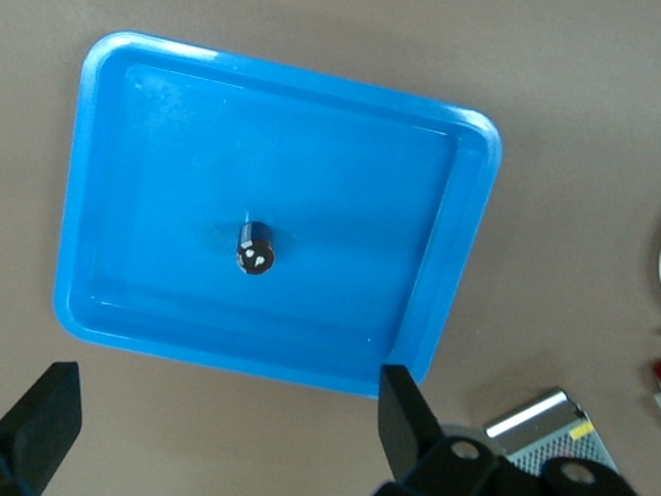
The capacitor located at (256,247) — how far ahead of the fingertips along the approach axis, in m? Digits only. 0.235
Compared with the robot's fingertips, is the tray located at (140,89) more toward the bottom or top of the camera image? top
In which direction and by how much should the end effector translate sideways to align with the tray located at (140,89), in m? left by 0.088
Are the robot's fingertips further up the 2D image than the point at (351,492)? yes
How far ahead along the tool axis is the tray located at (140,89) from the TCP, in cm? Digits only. 26.0
